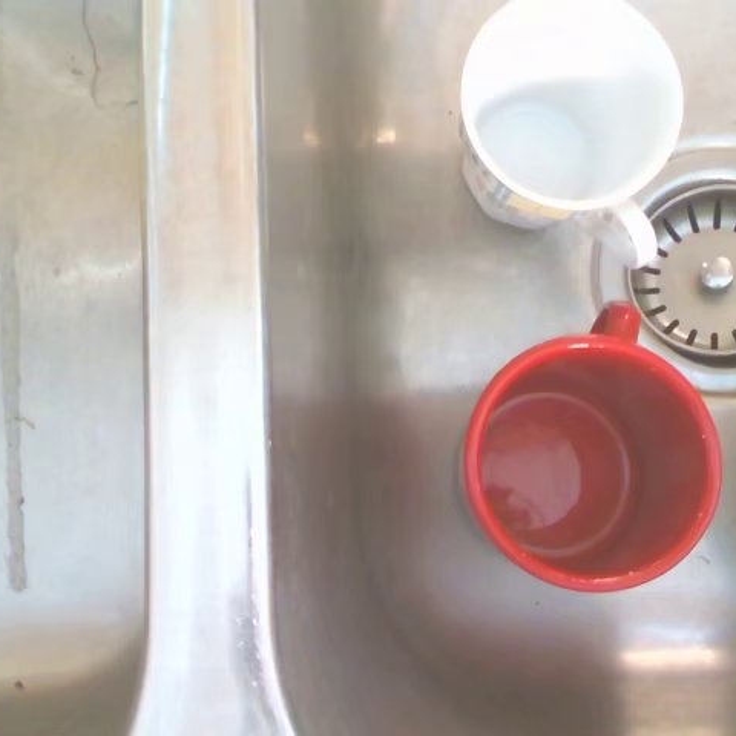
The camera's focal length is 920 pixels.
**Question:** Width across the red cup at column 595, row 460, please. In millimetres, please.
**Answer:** 96 millimetres

